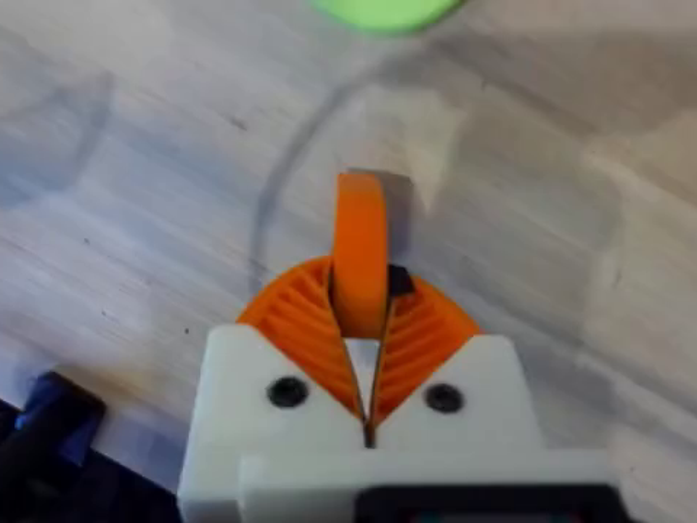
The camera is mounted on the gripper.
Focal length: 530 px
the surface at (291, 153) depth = 26.6 centimetres
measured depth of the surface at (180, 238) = 29.1 centimetres
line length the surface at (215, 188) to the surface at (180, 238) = 3.7 centimetres
